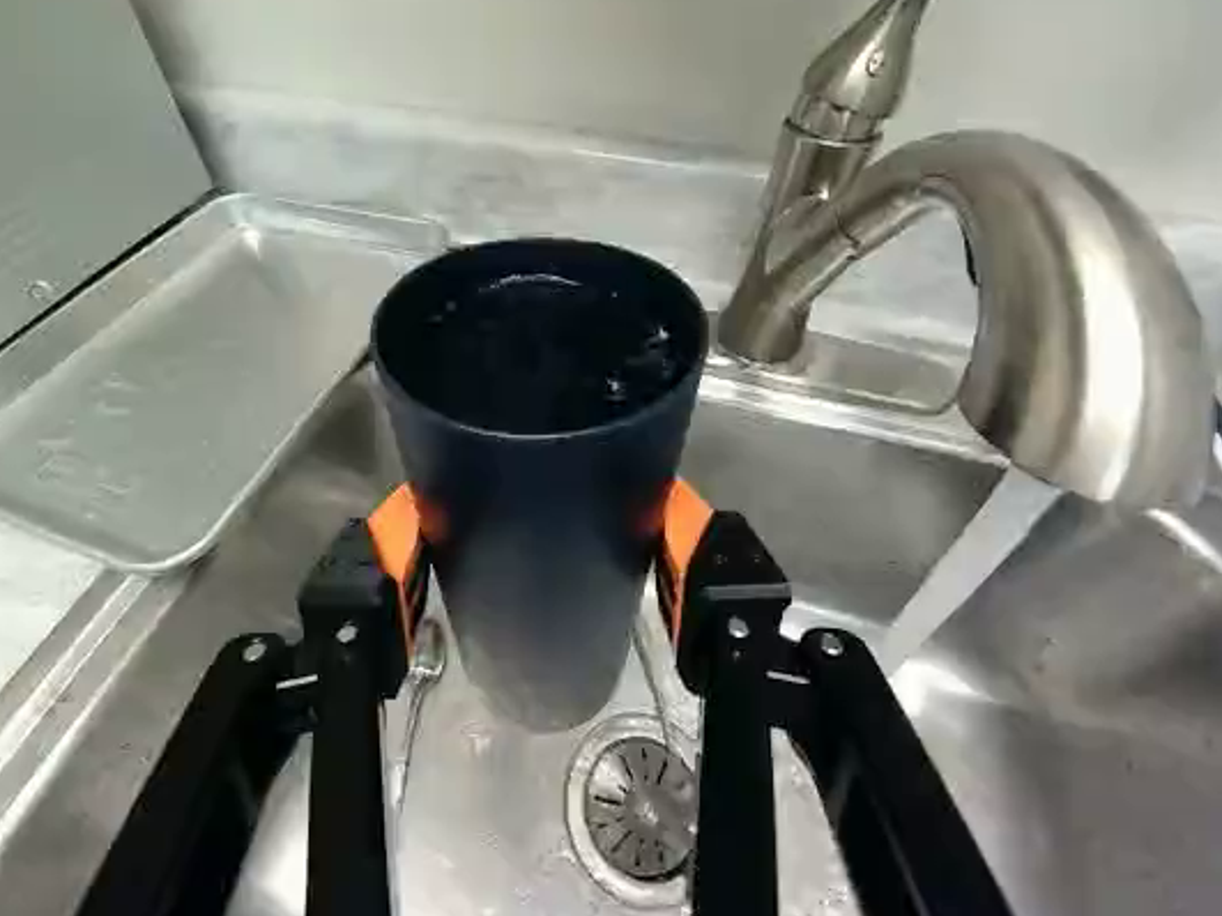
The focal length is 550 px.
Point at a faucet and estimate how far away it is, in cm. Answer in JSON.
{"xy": [1091, 288], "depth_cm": 12.6}
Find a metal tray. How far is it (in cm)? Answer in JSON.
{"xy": [157, 406], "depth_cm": 36.5}
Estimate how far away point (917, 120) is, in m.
0.35
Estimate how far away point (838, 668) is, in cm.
11.2
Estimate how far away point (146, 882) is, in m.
0.08
